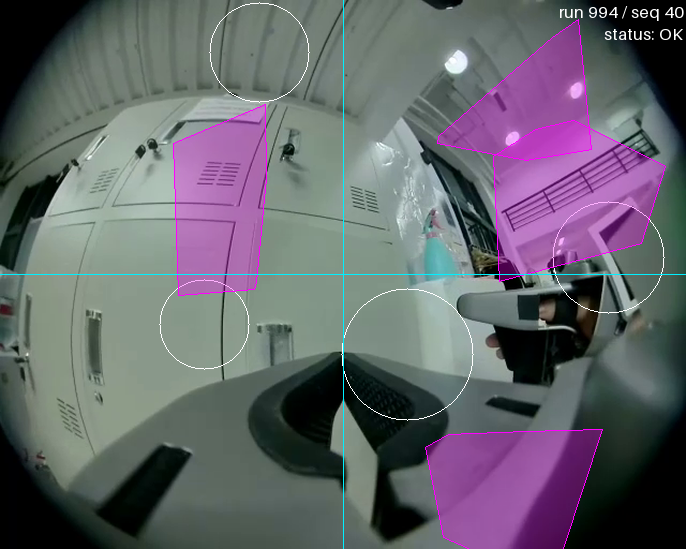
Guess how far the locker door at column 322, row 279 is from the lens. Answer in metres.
0.242

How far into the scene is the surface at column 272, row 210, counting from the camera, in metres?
0.239

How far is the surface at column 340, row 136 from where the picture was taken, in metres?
0.380

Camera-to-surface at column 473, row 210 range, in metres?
2.814

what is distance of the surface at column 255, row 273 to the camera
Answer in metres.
0.204

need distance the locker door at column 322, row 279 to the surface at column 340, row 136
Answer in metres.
0.424

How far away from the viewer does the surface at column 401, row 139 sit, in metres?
1.709

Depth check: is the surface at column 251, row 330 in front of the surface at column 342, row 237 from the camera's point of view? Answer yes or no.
yes

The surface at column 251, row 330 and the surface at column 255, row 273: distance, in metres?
0.075

